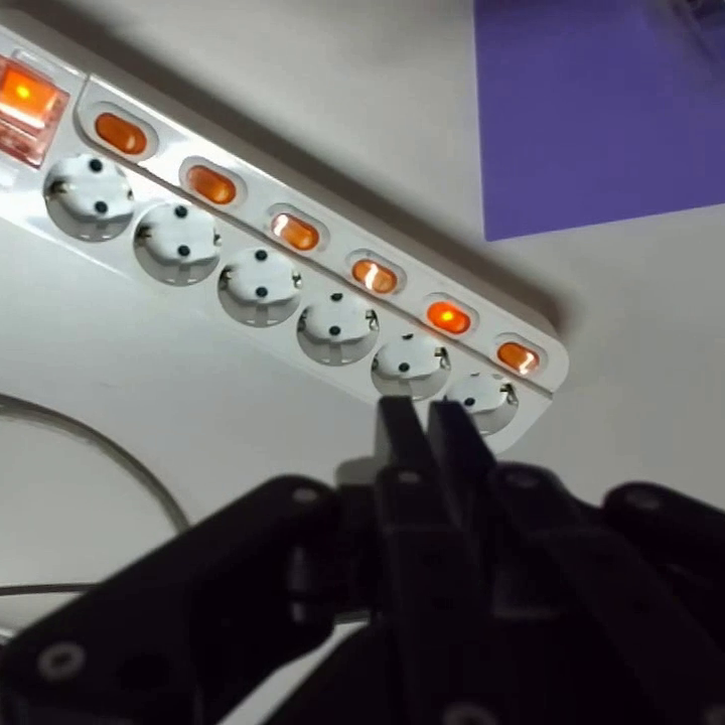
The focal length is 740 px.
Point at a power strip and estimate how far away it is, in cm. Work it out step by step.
Position in the image: (64, 144)
Opposite edges: (195, 313), (277, 163)
Size in pixels = √((277 − 195)² + (313 − 163)²) = 171 px
Real size ≈ 7.7 cm
Distance from the camera = focal length × real size ÷ size in pixels = 740 × 7.7 ÷ 171 = 33.3 cm
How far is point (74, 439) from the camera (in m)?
0.420
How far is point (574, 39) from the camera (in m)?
0.319
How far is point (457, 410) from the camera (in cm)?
16.2
